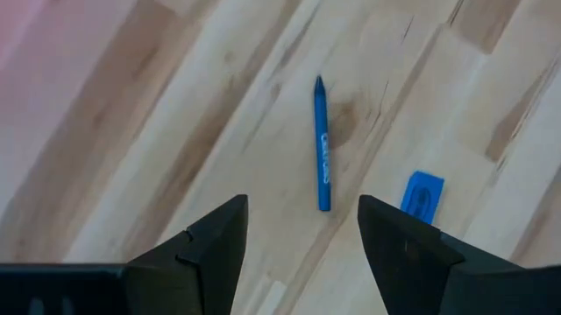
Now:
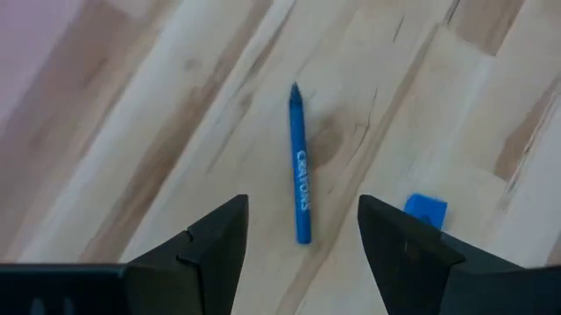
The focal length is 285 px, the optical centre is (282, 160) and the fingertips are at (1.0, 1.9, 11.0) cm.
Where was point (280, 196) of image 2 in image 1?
[305, 170]
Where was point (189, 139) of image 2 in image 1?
[228, 121]
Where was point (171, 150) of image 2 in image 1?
[213, 130]
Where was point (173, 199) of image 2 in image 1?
[215, 172]
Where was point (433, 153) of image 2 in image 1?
[434, 137]
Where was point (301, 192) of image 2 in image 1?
[323, 168]
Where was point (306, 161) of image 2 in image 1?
[328, 141]
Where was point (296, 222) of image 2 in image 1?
[318, 193]
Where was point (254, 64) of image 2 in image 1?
[284, 57]
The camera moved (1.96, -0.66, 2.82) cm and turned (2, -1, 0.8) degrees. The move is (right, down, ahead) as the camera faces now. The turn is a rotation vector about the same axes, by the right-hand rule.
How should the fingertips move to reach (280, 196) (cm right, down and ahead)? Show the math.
Same point in image 1: (305, 170)
Lens distortion: small
Without the rotation = (305, 170) rotated by (-2, 1, -0.8) degrees = (310, 180)
Parallax in x = 310 - 280 = 30 px
Pixels from centre = 310 - 282 = 28 px
Depth = (focal length × move right - pixels from centre × move ahead) / parallax = (285 × 1.96 - 28 × 2.82) / 30 = (558.6 - 78.96) / 30 = 479.64 / 30 = 16.0 cm
Right of the camera = (x - centre x) × depth / focal length = (280 - 282) × 16.0 / 285 = -0.1 cm
Down from the camera = (y - centre y) × depth / focal length = (196 - 160) × 16.0 / 285 = 2.0 cm
Offset = (right, down, depth) - fingertips = (-0.1, 2.0, 16.0) - (1.0, 1.9, 11.0) = (-1.1, 0.1, 5.0) cm
Would the fingertips close on that exact spot? no
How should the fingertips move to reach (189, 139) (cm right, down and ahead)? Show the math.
Same point in image 1: (228, 121)
Lens distortion: small
Without the rotation = (228, 121) rotated by (-2, 1, -0.8) degrees = (233, 132)
Parallax in x = 233 - 189 = 44 px
Pixels from centre = 233 - 282 = -49 px
Depth = (focal length × move right - pixels from centre × move ahead) / parallax = (285 × 1.96 - (-49) × 2.82) / 44 = (558.6 - (-138.18)) / 44 = 696.78 / 44 = 15.8 cm
Right of the camera = (x - centre x) × depth / focal length = (189 - 282) × 15.8 / 285 = -5.2 cm
Down from the camera = (y - centre y) × depth / focal length = (139 - 160) × 15.8 / 285 = -1.2 cm
Offset = (right, down, depth) - fingertips = (-5.2, -1.2, 15.8) - (1.0, 1.9, 11.0) = (-6.2, -3.1, 4.8) cm
Would the fingertips close on that exact spot? no
